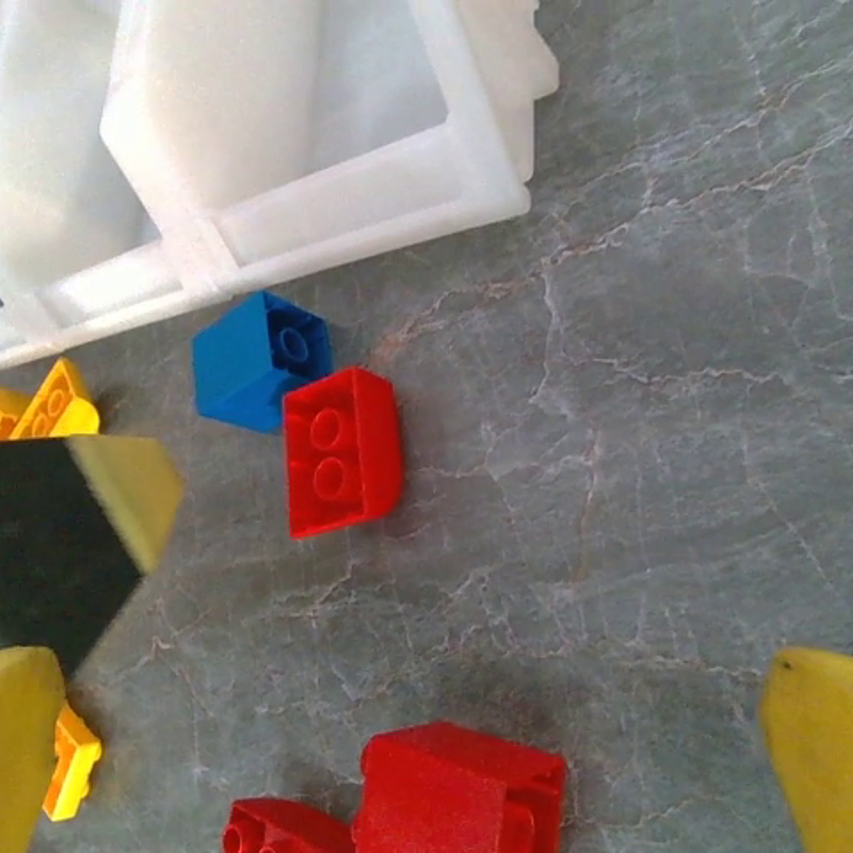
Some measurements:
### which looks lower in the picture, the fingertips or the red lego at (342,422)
the fingertips

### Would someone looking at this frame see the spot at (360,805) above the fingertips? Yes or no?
no

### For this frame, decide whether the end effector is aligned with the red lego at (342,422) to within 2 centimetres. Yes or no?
no

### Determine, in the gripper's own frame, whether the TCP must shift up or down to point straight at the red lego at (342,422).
down

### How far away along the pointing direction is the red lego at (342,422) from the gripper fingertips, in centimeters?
about 12.3 centimetres

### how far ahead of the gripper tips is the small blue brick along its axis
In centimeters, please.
about 14.8 centimetres

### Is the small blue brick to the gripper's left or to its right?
left

